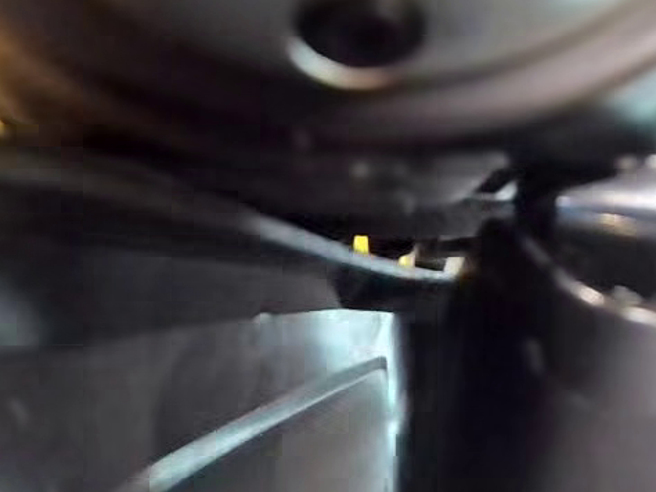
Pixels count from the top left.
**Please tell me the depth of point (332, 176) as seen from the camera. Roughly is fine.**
About 6 centimetres

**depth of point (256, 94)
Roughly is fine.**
About 5 centimetres

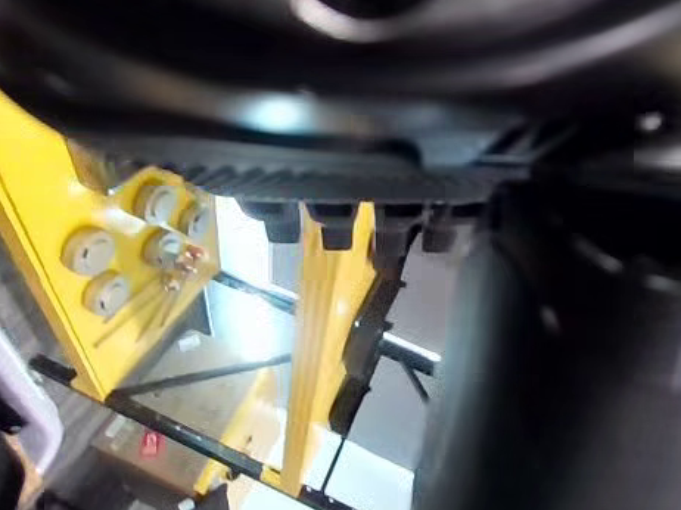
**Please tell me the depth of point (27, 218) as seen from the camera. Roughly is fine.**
About 75 centimetres

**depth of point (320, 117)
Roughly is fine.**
About 5 centimetres

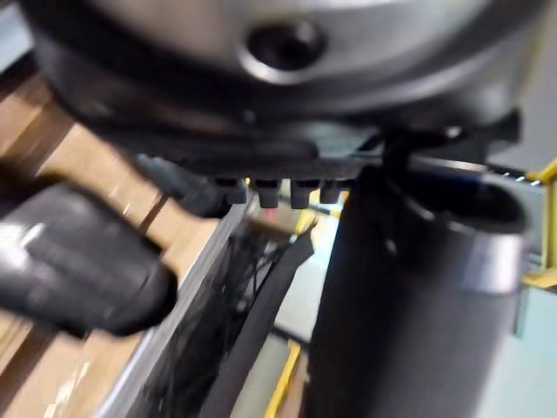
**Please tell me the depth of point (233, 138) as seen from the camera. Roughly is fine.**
About 5 centimetres

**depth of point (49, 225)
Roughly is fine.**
About 18 centimetres

